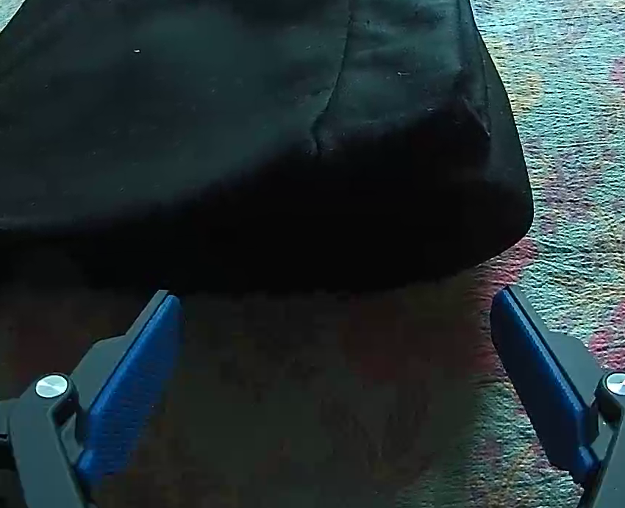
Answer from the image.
Work out how far the spot at (243,12) is from the spot at (237,104). In inches, please. Return JSON. -> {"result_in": 2.4}
i need the depth for the spot at (491,49)
In inches, please. Return JSON. -> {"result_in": 8.2}
Which of the two, the spot at (237,104) or the spot at (544,99), is further from the camera? Return JSON. -> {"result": "spot at (544,99)"}
Depth to the spot at (273,492), please. In inches, please. Return JSON. -> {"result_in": 5.1}
